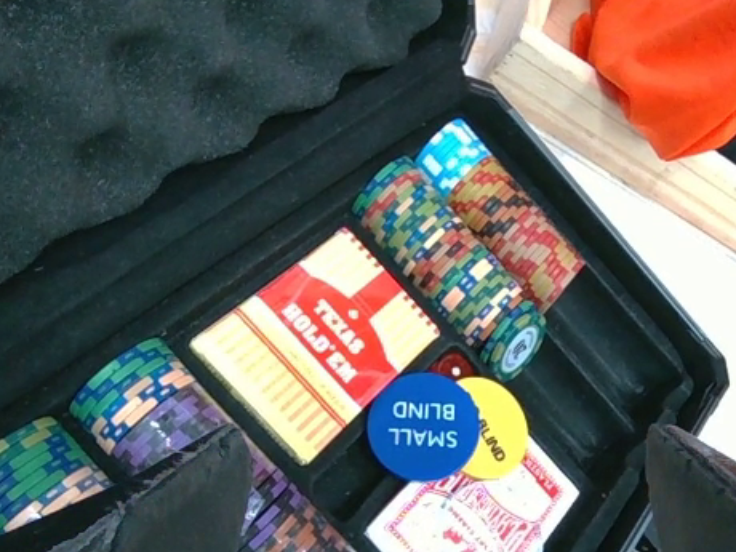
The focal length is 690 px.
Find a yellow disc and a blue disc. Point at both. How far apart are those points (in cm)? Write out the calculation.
Yellow disc: pixel (503, 432), depth ≈ 31.6 cm
Blue disc: pixel (423, 410), depth ≈ 29.9 cm
Offset in the image plane ≈ 3.8 cm
Depth offset = 31.6 - 29.9 = 1.7 cm
Straight-line distance = √(offset in the image plane² + depth offset²) = √(3.8² + 1.7²) = 4.2 cm
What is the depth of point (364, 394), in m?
0.292
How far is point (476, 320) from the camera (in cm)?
32.2
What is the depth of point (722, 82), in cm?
34.0
